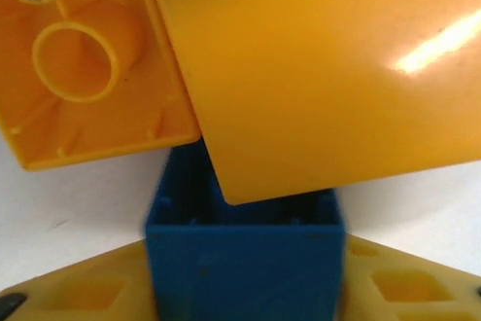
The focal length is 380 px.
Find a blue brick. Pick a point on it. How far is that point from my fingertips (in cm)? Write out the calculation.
Where the fingertips would meet: at (249, 251), depth ≈ 9.4 cm
Blue brick: at (243, 250), depth ≈ 5.9 cm
Forward = object depth - fingertip depth = 5.9 - 9.4 = -3.5 cm
Right of the fingertips ≈ -0.2 cm
Down from the fingertips ≈ -1.3 cm
Total distance = sqrt(forward^2 + right^2 + down^2) = sqrt((-3.5)^2 + (-0.2)^2 + (-1.3)^2) = 3.7 cm
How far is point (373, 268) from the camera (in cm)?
7.1
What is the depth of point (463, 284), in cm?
6.5
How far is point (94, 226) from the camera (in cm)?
10.0
